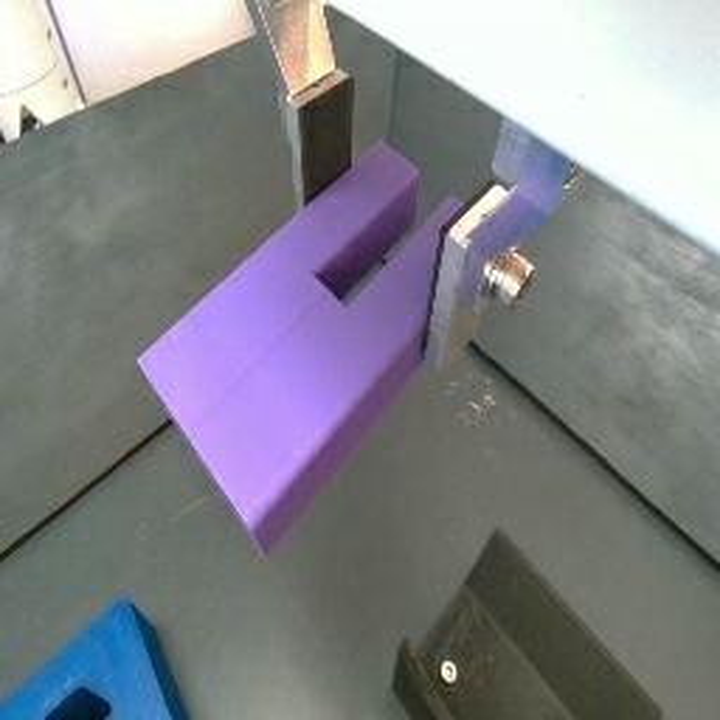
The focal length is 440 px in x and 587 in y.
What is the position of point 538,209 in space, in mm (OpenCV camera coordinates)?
(43, -27, 101)

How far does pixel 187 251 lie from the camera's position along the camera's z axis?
403 mm

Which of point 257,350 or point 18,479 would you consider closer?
point 257,350

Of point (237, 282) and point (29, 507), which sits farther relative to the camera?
point (29, 507)

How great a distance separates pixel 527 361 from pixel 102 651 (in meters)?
0.370

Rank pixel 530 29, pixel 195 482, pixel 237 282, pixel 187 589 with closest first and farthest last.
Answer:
pixel 530 29 → pixel 237 282 → pixel 187 589 → pixel 195 482

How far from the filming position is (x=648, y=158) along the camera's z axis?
6.1 cm

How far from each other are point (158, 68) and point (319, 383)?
0.813m

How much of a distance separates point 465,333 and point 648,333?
302 mm

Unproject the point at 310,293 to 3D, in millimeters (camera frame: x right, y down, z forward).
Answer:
(-13, -16, 139)

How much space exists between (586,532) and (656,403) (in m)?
0.097

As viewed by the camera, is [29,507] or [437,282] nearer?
[437,282]

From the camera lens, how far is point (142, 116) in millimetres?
383

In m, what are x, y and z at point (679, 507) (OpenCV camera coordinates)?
(0.256, 0.085, 0.341)

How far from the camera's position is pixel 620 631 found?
31.1cm

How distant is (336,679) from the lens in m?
0.299

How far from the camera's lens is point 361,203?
15.6cm

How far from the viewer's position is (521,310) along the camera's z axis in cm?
41.4

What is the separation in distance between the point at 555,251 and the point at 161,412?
374 millimetres

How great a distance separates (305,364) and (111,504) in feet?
1.037

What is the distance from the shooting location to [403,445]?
1.280 ft

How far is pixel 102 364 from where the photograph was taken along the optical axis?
1.218 feet

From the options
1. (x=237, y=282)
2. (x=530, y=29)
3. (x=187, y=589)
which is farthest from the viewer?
(x=187, y=589)
